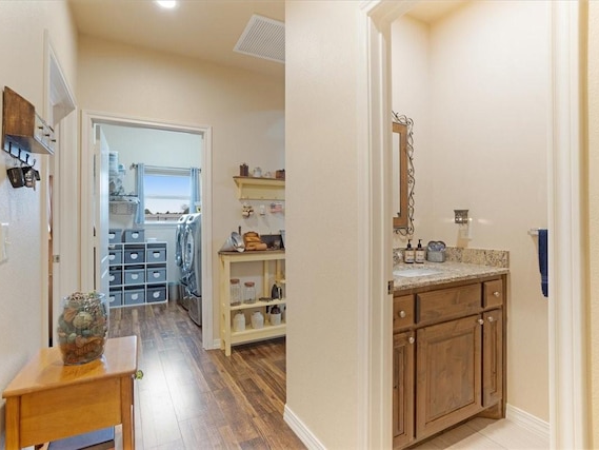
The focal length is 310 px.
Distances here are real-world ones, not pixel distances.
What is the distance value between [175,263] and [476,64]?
4.86 metres

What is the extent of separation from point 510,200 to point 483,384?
113cm

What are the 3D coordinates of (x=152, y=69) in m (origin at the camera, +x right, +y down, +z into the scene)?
(-1.37, -1.44, 2.87)

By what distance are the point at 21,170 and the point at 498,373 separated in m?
2.63

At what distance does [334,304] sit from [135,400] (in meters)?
1.61

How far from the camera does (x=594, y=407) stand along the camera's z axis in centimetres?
68

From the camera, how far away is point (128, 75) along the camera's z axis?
109 inches

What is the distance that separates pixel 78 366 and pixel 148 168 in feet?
15.0

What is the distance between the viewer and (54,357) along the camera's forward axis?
1265 millimetres

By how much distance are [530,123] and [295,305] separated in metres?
1.78

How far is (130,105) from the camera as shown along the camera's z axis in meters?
2.76

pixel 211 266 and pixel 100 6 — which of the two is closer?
pixel 100 6

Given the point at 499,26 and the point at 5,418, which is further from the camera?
the point at 499,26

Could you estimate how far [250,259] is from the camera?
3086 mm

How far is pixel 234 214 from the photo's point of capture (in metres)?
3.21

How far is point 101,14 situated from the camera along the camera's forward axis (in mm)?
2351

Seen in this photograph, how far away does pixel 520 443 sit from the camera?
179cm

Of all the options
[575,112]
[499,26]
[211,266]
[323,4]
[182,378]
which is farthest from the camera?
[211,266]

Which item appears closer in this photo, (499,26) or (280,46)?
(499,26)

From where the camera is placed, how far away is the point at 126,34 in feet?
8.60

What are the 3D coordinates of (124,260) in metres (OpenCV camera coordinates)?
(-2.68, 0.55, 4.72)

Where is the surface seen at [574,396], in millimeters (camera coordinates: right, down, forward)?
(591, 369, 691)

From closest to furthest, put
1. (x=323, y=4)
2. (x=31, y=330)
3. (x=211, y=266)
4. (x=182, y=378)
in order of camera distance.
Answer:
(x=31, y=330) → (x=323, y=4) → (x=182, y=378) → (x=211, y=266)
